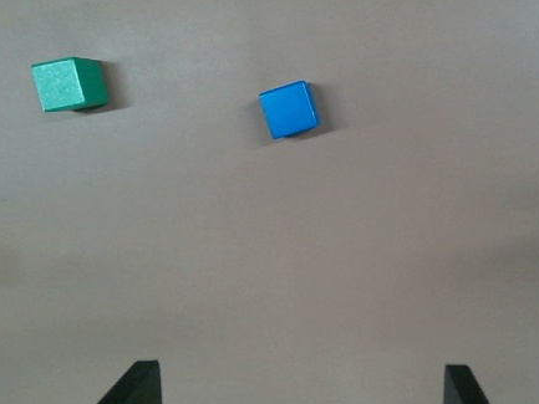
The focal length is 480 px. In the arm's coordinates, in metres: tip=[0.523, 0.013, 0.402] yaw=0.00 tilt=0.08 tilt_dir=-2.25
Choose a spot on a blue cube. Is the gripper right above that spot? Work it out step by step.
Blue cube: at (290, 111)
Where the gripper would land: (343, 190)
Offset right in the picture: about -0.053 m
Offset up in the picture: about 0.090 m
Picture right, in the arm's axes = (cos(yaw), sin(yaw)) = (cos(0.00), sin(0.00)) = (1.000, 0.000)
Picture up, in the arm's axes = (-sin(yaw), cos(yaw)) = (0.000, 1.000)
Move = offset right * picture right + offset up * picture up = -0.053 * (1.000, 0.000) + 0.090 * (0.000, 1.000) = (-0.053, 0.090) m
New position = tip + move = (0.523, 0.013) + (-0.053, 0.090) = (0.470, 0.103) m
Distance to move = sqrt((-0.053)^2 + 0.090^2) = 0.104 m
Lined up (within 0.02 m)? 0.104 >= 0.02, so no
